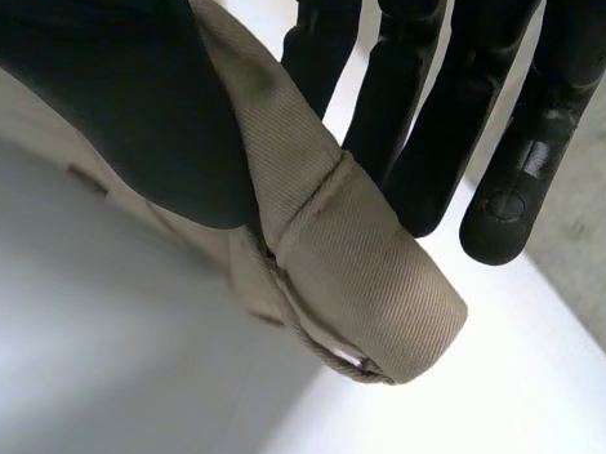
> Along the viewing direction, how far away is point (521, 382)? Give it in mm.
520 mm from the camera.
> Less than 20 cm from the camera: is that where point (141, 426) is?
no
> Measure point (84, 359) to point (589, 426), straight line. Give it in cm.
Just about 51.5 cm.
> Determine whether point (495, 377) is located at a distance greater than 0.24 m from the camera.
yes
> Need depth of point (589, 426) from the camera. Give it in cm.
52.9 cm or so.
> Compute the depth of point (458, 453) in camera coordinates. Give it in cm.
About 44.6 cm from the camera.
